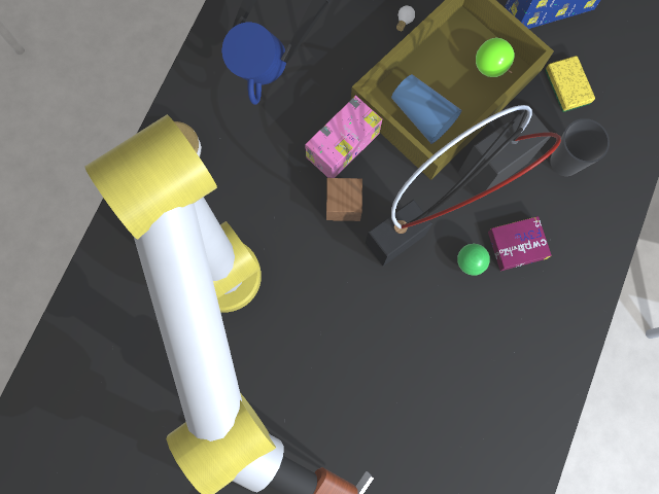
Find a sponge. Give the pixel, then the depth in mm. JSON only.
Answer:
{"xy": [569, 83], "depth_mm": 1276}

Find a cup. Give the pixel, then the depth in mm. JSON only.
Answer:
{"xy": [582, 145], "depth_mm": 1240}

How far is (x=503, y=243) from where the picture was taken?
120.7cm

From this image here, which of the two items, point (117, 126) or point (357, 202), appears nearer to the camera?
point (357, 202)

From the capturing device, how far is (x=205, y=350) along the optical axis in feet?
2.669

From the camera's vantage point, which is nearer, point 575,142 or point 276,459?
point 276,459

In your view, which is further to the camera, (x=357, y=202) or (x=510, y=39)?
(x=510, y=39)

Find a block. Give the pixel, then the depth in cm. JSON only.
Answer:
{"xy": [344, 199], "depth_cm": 118.8}

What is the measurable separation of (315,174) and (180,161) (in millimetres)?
547

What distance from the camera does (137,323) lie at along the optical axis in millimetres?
1199

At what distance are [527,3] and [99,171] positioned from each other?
2.779 feet

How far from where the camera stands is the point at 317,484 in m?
0.939

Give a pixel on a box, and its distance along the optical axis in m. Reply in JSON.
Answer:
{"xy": [519, 243], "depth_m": 1.207}

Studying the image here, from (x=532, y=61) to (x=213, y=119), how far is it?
1.921 ft

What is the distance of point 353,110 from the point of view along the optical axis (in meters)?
1.214

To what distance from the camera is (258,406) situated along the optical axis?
1.171 meters

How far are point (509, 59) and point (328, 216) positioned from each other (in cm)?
42.2

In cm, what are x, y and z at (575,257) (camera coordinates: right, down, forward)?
(42.8, 1.9, 123.1)

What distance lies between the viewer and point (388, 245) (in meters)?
1.145

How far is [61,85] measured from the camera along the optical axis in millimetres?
2264

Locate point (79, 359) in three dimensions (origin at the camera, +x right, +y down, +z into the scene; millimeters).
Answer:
(-406, 184, 1185)
